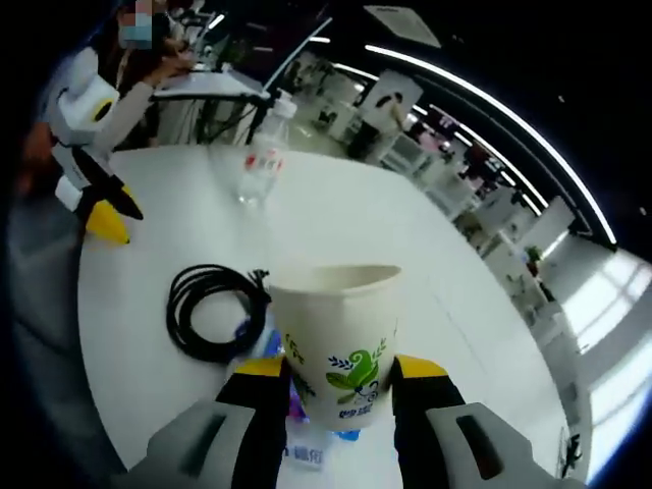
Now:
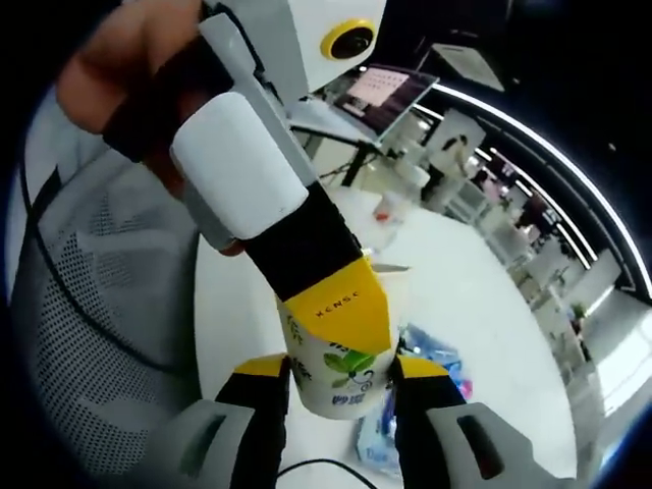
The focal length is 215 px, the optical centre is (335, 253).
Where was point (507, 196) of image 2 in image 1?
[449, 149]
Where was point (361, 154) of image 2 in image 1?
[259, 112]
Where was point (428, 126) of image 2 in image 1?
[363, 88]
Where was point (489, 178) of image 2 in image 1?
[427, 132]
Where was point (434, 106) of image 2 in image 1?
[369, 67]
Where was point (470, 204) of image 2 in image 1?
[406, 157]
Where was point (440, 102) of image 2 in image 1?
[374, 63]
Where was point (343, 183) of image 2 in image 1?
[246, 142]
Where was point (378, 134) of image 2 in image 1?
[263, 84]
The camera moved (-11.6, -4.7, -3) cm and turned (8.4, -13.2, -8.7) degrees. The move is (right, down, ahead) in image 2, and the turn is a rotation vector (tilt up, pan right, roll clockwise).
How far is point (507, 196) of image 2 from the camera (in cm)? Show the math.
Match in image 1: (449, 149)
Lens distortion: too large to triangulate
Estimated depth ≈ 244.5 cm
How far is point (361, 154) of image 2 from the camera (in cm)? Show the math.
Match in image 1: (259, 112)
Lens distortion: too large to triangulate
Estimated depth ≈ 62.7 cm
